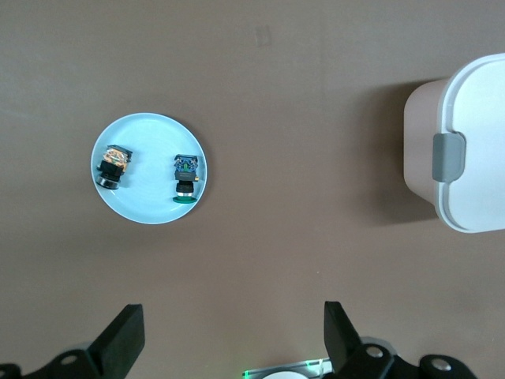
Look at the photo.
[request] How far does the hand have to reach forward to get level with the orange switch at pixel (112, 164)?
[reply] 32.2 cm
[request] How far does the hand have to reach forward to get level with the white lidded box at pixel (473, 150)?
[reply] 23.8 cm
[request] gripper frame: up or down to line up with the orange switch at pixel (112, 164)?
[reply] up
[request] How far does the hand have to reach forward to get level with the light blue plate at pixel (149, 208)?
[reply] 36.7 cm
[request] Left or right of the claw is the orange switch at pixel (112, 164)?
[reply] left
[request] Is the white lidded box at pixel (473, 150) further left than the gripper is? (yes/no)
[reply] no
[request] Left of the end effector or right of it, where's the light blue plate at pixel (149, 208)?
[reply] left
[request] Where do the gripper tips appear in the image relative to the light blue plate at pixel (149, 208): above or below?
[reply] below
